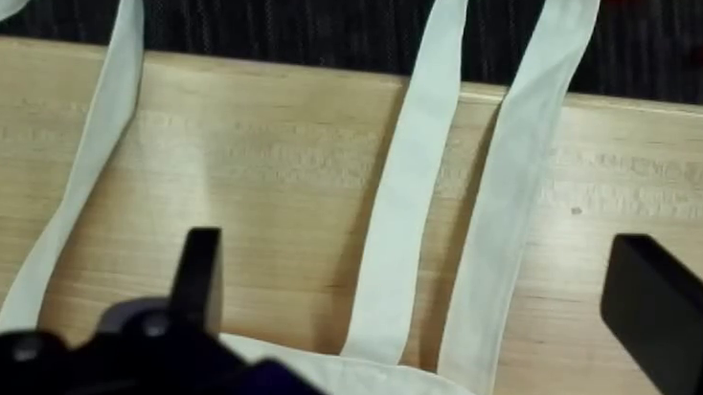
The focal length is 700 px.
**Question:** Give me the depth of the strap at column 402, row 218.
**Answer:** The strap at column 402, row 218 sits about 311mm away.

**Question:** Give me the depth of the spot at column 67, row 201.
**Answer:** The spot at column 67, row 201 sits about 288mm away.

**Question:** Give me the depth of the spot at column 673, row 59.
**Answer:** The spot at column 673, row 59 sits about 1363mm away.

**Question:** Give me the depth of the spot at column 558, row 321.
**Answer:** The spot at column 558, row 321 sits about 339mm away.

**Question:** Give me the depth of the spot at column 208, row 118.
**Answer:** The spot at column 208, row 118 sits about 308mm away.

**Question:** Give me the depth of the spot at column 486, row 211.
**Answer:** The spot at column 486, row 211 sits about 315mm away.

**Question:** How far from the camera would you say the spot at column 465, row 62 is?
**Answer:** Maybe 1294mm.

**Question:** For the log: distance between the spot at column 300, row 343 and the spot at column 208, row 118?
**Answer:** Close to 112mm.

